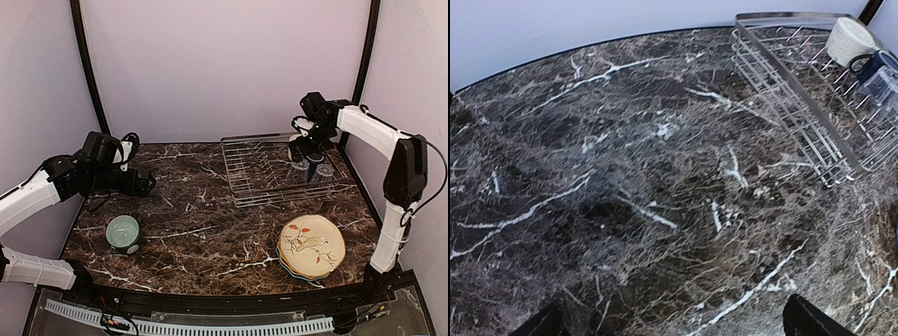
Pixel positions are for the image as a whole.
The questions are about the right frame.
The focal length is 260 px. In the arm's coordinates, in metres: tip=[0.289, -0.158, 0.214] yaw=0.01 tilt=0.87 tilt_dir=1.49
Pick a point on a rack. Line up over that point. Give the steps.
Rack: pixel (812, 104)
Going straight down, the gripper lands at: (660, 300)
Gap right in the image ≈ 0.179 m
Gap up in the image ≈ 0.207 m
Image right, in the arm's axes = (cos(yaw), sin(yaw)) = (cos(0.01), sin(0.01)) = (1.000, 0.010)
Image up, in the arm's axes = (-sin(yaw), cos(yaw)) = (-0.010, 1.000)
Move = gap right · image right + gap up · image up = 0.179 · (1.000, 0.010) + 0.207 · (-0.010, 1.000) = (0.177, 0.209) m
Target = tip + move = (0.289, -0.158) + (0.177, 0.209) = (0.466, 0.051) m
Distance to move = √(0.177² + 0.209²) = 0.274 m
Lined up to begin with (within 0.02 m)? 0.274 ≥ 0.02, so no
